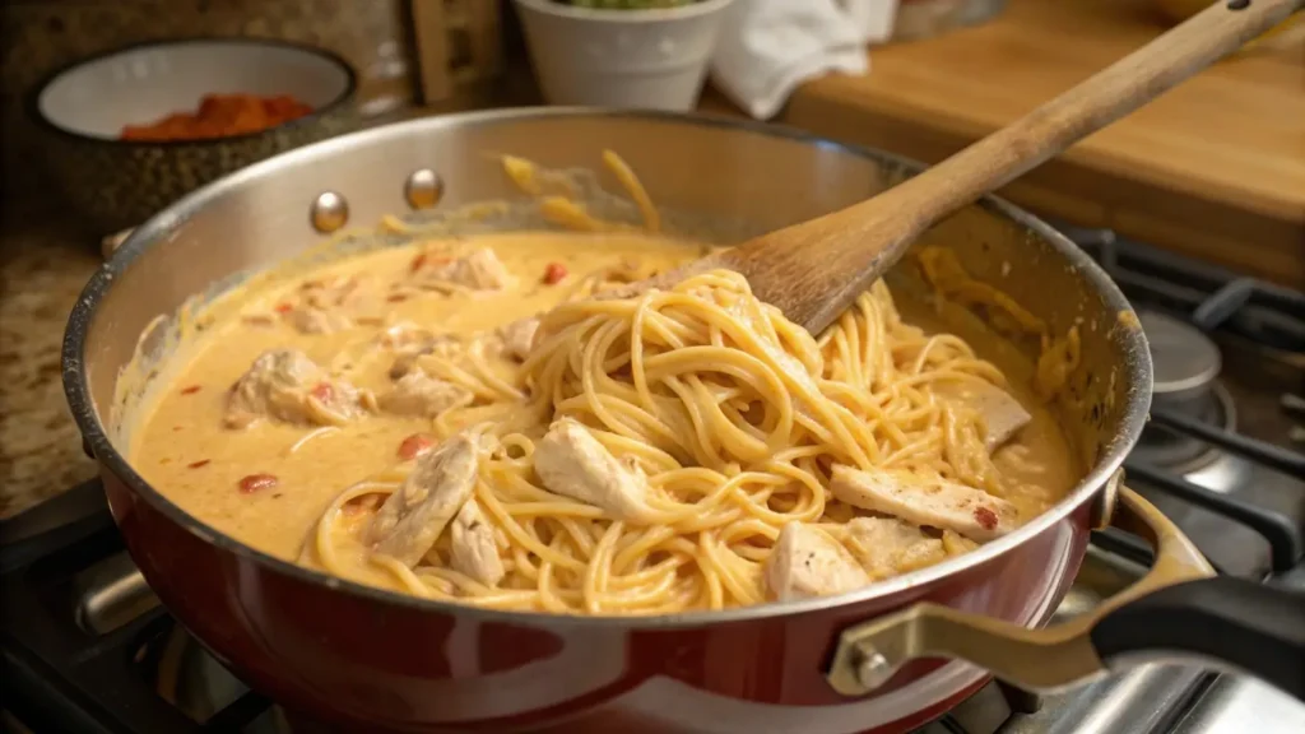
Measure longest side of the cooked chicken piece at (925, 502). I need it in mm.
Answer: It's about 53mm long.
What is the real-world size of the dark ceramic bowl at (162, 93) at its longest, in mm?
Answer: It comes to about 121mm.
